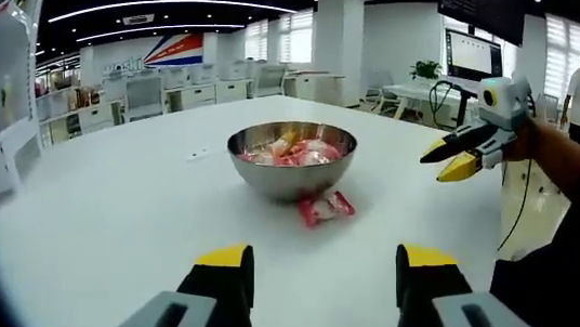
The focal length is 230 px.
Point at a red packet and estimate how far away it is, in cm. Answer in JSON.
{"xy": [316, 210], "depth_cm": 29.9}
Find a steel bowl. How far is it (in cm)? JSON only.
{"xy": [282, 183], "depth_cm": 27.5}
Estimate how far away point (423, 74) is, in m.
2.68
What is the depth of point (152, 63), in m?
5.45
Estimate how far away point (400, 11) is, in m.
4.39
